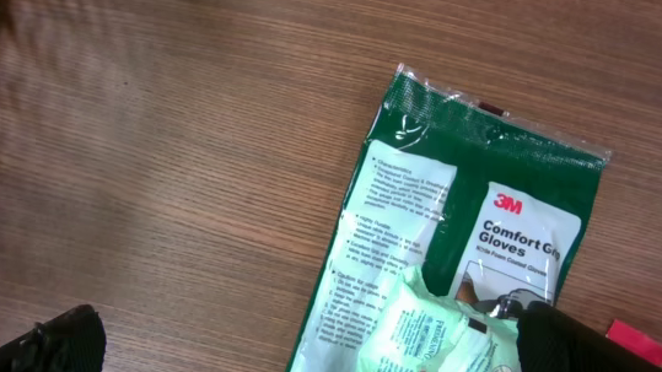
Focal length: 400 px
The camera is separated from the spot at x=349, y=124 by 9.6 inches.
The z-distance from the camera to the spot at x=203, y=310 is 8.9 inches.
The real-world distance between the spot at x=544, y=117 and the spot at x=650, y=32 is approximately 3.6 inches.
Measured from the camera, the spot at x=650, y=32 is 10.3 inches away.
